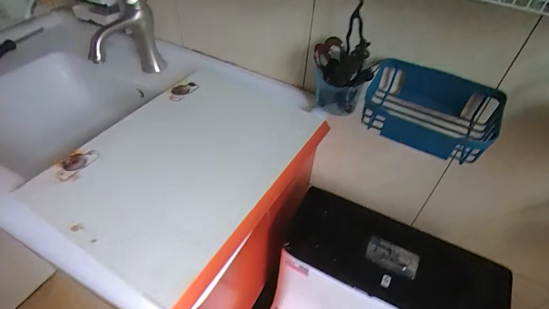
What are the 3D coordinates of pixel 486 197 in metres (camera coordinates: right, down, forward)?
(0.383, 0.077, 0.601)

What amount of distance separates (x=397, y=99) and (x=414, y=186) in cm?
21.0

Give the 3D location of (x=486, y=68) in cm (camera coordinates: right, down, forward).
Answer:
(28.9, -11.7, 45.5)

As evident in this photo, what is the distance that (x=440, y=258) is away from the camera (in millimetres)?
596

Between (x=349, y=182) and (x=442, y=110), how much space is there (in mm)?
240

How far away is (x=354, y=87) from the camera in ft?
1.688

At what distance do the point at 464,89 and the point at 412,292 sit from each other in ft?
1.270

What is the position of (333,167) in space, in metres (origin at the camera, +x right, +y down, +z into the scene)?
(0.121, 0.027, 0.676)

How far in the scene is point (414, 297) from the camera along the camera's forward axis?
2.085 feet

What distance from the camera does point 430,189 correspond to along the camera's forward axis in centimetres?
64.1

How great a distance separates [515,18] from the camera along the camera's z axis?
0.391 meters

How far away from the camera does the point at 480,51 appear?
0.437 metres

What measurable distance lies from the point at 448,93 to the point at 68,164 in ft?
1.907

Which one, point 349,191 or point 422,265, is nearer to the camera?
point 422,265

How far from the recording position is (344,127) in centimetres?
57.7

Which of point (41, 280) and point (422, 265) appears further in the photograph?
point (41, 280)

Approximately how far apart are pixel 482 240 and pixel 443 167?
0.632 feet

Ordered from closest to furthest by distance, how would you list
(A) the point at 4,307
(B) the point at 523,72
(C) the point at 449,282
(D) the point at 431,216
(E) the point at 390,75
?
1. (B) the point at 523,72
2. (E) the point at 390,75
3. (C) the point at 449,282
4. (D) the point at 431,216
5. (A) the point at 4,307

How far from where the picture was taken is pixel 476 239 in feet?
2.169

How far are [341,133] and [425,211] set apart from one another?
0.255 metres

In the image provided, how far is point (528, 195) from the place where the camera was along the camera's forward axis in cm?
55.8

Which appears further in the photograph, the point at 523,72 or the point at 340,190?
the point at 340,190

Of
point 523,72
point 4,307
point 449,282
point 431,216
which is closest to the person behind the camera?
point 523,72
